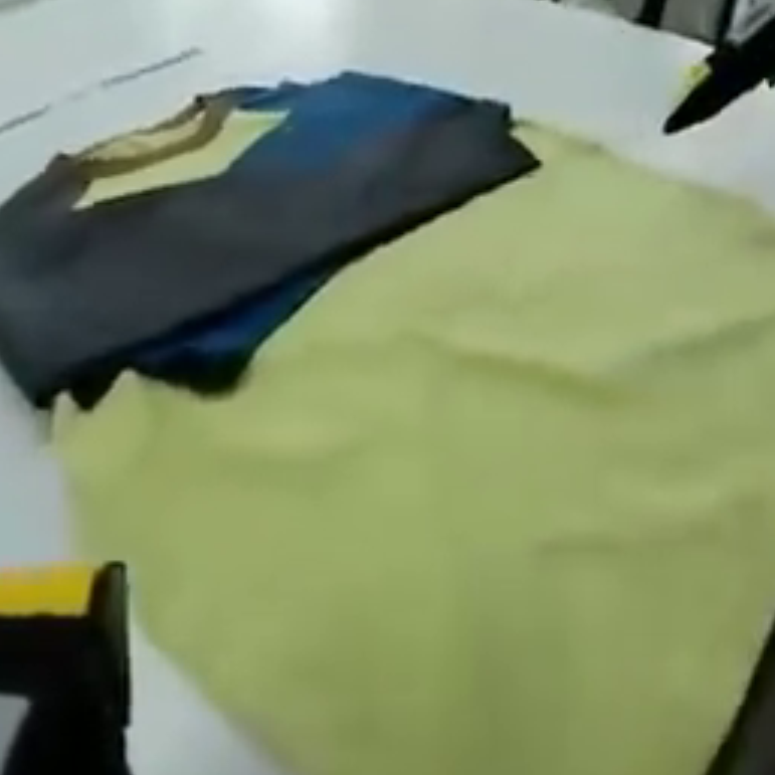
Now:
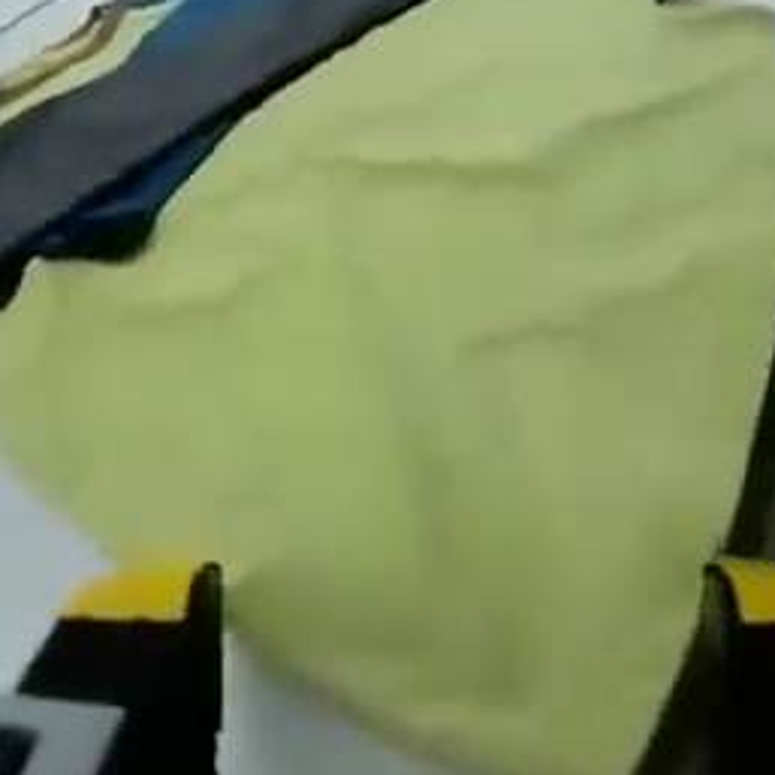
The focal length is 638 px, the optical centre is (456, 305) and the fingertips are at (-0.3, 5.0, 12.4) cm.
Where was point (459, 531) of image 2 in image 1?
[500, 712]
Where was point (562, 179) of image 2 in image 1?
[632, 397]
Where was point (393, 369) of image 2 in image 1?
[464, 561]
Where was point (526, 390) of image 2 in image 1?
[575, 598]
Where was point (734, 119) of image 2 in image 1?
out of view
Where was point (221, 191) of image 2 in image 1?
[320, 342]
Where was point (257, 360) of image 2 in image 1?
[345, 527]
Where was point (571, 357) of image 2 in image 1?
[619, 573]
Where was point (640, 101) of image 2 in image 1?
[712, 325]
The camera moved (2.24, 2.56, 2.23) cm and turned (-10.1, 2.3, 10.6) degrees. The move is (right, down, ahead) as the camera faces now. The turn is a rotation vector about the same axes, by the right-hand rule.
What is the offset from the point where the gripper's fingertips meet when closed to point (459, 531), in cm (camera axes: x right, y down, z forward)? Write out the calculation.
Match in image 1: (500, 712)
Lens distortion: too large to triangulate
Depth by eye ≈ 13.4 cm
Right of the camera ≈ 0.1 cm
Down from the camera ≈ 5.0 cm
From the fingertips = (right, down, depth) - fingertips = (0.1, 5.0, 13.4) - (-0.3, 5.0, 12.4) = (0.4, 0.0, 1.0) cm
Between the fingers? maybe
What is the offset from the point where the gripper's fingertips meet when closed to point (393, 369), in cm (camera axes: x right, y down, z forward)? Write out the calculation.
Match in image 1: (464, 561)
Lens distortion: small
Corrected for the turn = (464, 561) rotated by (10.1, -2.3, -10.6) degrees = (473, 435)
Parallax in x = 473 - 393 = 80 px
Pixels from centre = 473 - 456 = 17 px
Depth = (focal length · move right - pixels from centre · move ahead) / parallax = (638 · 2.24 - 17 · 2.23) / 80 = (1429.12 - 37.91) / 80 = 1391.21 / 80 = 17.4 cm
Right of the camera = (x - centre x) · depth / focal length = (393 - 456) · 17.4 / 638 = -1.7 cm
Down from the camera = (y - centre y) · depth / focal length = (369 - 305) · 17.4 / 638 = 1.7 cm
From the fingertips = (right, down, depth) - fingertips = (-1.7, 1.7, 17.4) - (-0.3, 5.0, 12.4) = (-1.4, -3.3, 5.0) cm
Between the fingers? no
